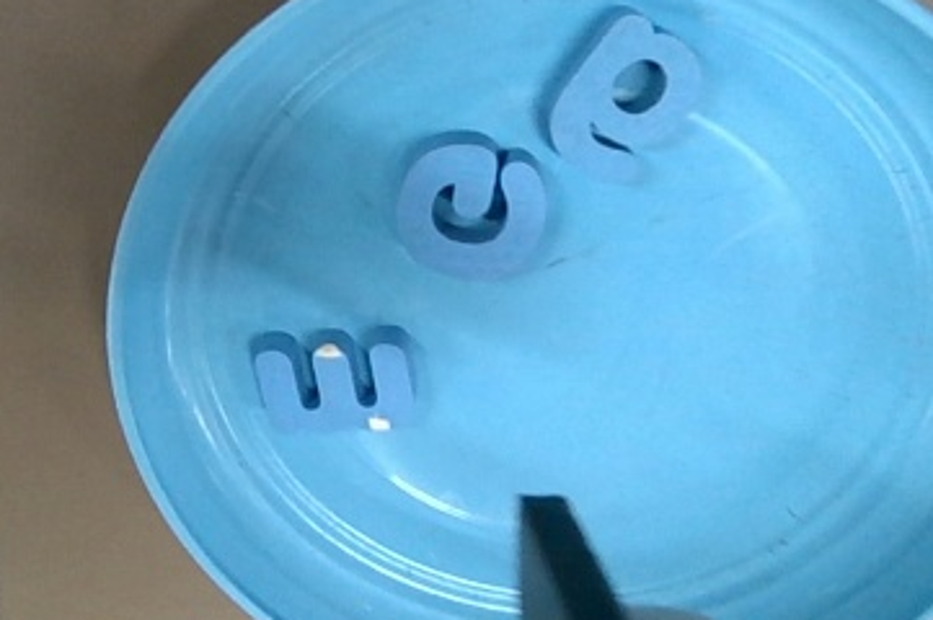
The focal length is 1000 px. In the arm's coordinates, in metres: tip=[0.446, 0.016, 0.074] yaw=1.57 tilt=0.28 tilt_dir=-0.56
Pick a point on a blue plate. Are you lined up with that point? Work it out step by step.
Blue plate: at (786, 355)
Where the gripper would land: (315, 317)
Error right in the image ≈ 0.105 m
Error up in the image ≈ -0.005 m
Image right, in the arm's axes = (cos(yaw), sin(yaw)) = (cos(1.57), sin(1.57)) = (0.001, 1.000)
Image up, in the arm's axes = (-sin(yaw), cos(yaw)) = (-1.000, 0.001)
Move = error right * image right + error up * image up = 0.105 * (0.001, 1.000) + (-0.005) * (-1.000, 0.001) = (0.005, 0.105) m
Goal = tip + move = (0.446, 0.016) + (0.005, 0.105) = (0.451, 0.121) m
Distance to move = sqrt(0.005^2 + 0.105^2) = 0.105 m
Lined up (within 0.02 m)? 0.105 >= 0.02, so no
